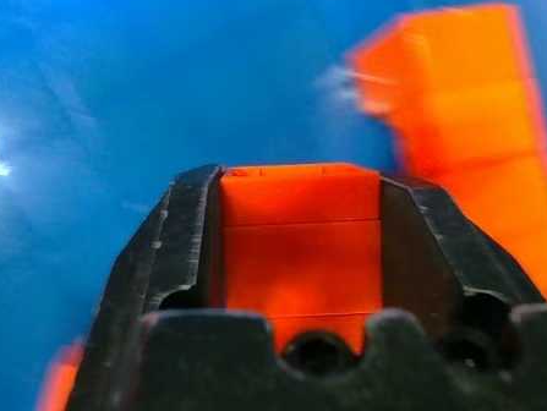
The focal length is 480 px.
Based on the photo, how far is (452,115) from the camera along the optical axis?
11.4 cm

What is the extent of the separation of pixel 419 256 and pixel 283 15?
92 mm

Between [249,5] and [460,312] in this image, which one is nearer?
[460,312]

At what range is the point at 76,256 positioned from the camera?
0.428 ft

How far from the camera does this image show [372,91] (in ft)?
0.454

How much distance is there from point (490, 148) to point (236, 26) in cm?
7.7

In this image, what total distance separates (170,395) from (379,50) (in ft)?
0.359

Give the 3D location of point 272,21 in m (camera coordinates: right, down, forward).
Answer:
(0.000, -0.055, 0.141)

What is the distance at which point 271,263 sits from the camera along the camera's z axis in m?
0.106

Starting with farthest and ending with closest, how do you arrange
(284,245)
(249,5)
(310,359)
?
(249,5), (284,245), (310,359)

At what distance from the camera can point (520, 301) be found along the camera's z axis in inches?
2.59

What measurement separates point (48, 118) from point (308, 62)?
76 mm

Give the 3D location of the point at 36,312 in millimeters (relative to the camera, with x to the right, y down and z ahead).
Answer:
(-64, 29, 129)

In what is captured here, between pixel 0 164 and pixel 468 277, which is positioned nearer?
pixel 468 277

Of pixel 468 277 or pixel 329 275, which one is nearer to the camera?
pixel 468 277

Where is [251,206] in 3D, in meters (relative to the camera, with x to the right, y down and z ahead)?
(-0.005, 0.000, 0.105)

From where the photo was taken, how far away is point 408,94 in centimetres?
12.1

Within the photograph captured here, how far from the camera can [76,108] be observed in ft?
0.433

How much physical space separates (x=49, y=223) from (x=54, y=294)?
0.019 m

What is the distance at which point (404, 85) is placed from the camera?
122 mm

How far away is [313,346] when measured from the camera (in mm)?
62

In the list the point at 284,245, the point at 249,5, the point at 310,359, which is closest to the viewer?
the point at 310,359

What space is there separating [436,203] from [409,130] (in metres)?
0.042
